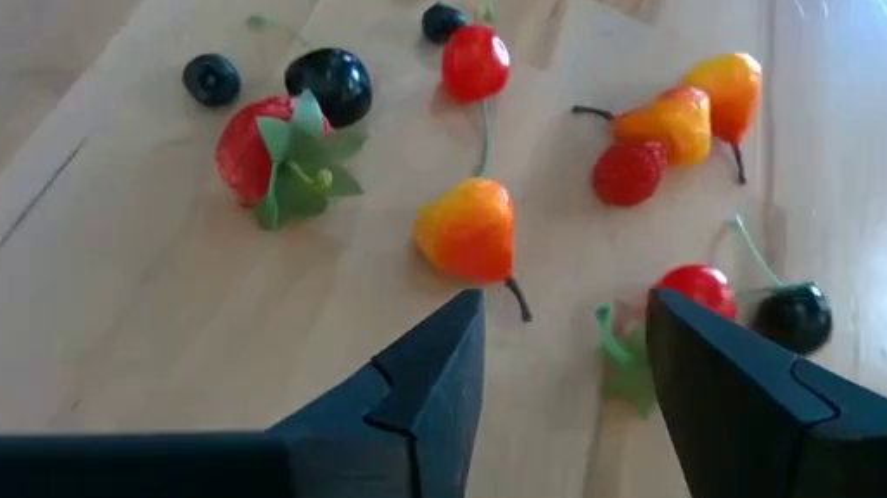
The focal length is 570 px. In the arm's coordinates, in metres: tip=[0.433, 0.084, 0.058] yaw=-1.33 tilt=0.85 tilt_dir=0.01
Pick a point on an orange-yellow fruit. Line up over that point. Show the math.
Orange-yellow fruit: at (464, 234)
Where the gripper would land: (502, 381)
Gap right in the picture: about -0.017 m
Gap up in the picture: about 0.034 m
Picture right, in the arm's axes = (cos(yaw), sin(yaw)) = (cos(-1.33), sin(-1.33)) = (0.238, -0.971)
Picture up, in the arm's axes = (-sin(yaw), cos(yaw)) = (0.971, 0.238)
Move = gap right * picture right + gap up * picture up = -0.017 * (0.238, -0.971) + 0.034 * (0.971, 0.238) = (0.029, 0.025) m
Goal = tip + move = (0.433, 0.084) + (0.029, 0.025) = (0.462, 0.109) m
Distance to move = sqrt(0.029^2 + 0.025^2) = 0.038 m
Lined up already (within 0.02 m)? 0.038 >= 0.02, so no
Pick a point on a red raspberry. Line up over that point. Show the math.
Red raspberry: at (628, 166)
Where the gripper would land: (502, 381)
Gap right in the picture: about 0.038 m
Gap up in the picture: about 0.071 m
Picture right, in the arm's axes = (cos(yaw), sin(yaw)) = (cos(-1.33), sin(-1.33)) = (0.238, -0.971)
Picture up, in the arm's axes = (-sin(yaw), cos(yaw)) = (0.971, 0.238)
Move = gap right * picture right + gap up * picture up = 0.038 * (0.238, -0.971) + 0.071 * (0.971, 0.238) = (0.078, -0.020) m
Goal = tip + move = (0.433, 0.084) + (0.078, -0.020) = (0.511, 0.064) m
Distance to move = sqrt(0.078^2 + (-0.020)^2) = 0.081 m
Lined up already (within 0.02 m)? 0.081 >= 0.02, so no
